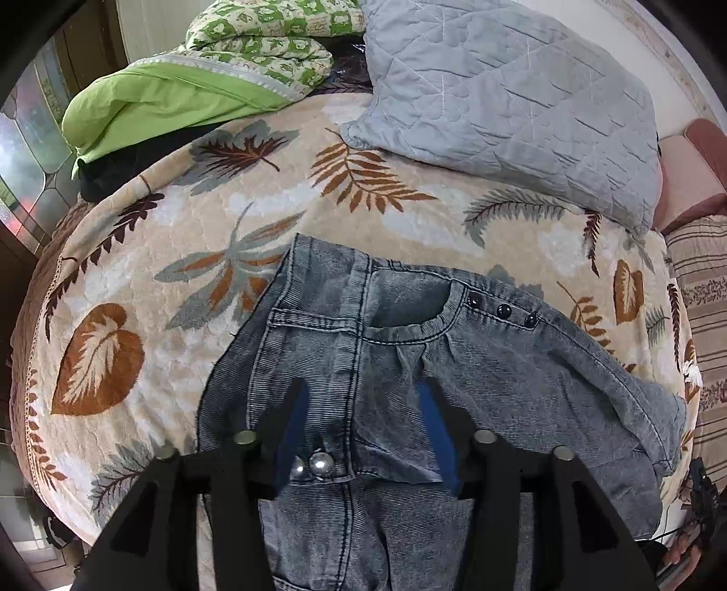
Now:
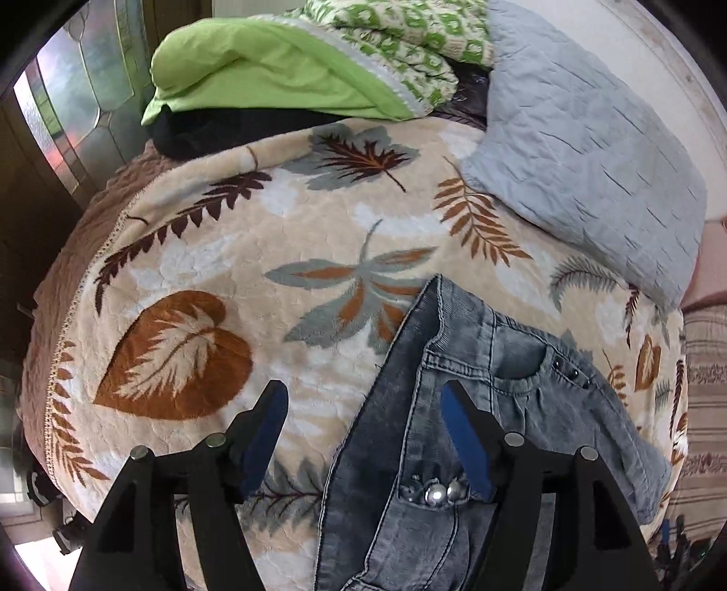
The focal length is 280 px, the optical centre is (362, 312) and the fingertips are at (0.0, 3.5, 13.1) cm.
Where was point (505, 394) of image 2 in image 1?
[384, 344]
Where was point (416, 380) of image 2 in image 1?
[261, 341]
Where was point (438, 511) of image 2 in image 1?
[306, 488]
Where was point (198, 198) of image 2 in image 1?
[110, 230]
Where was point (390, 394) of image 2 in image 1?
[239, 359]
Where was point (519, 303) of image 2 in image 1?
[418, 247]
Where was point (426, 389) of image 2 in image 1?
[271, 349]
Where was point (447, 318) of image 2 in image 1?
[301, 273]
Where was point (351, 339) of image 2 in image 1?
[219, 316]
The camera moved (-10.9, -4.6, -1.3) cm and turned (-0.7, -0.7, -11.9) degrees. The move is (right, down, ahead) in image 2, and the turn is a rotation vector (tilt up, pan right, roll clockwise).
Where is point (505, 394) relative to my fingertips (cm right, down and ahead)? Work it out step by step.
In image 1: (384, 344)
Lens distortion: too large to triangulate
Depth ≈ 20.3 cm
Right of the camera ≈ 11.9 cm
Down from the camera ≈ 6.8 cm
From the fingertips = (right, down, depth) - fingertips = (11.9, 6.8, 20.3) - (0.0, 3.5, 13.1) = (11.9, 3.3, 7.2) cm
If I closed now, would that point be between the fingertips? no
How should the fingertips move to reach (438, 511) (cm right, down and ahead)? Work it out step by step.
In image 1: (306, 488)
Lens distortion: too large to triangulate
Depth ≈ 16.0 cm
Right of the camera ≈ 5.6 cm
Down from the camera ≈ 14.4 cm
From the fingertips = (right, down, depth) - fingertips = (5.6, 14.4, 16.0) - (0.0, 3.5, 13.1) = (5.6, 10.9, 2.9) cm
If I closed now, would that point be between the fingertips? no
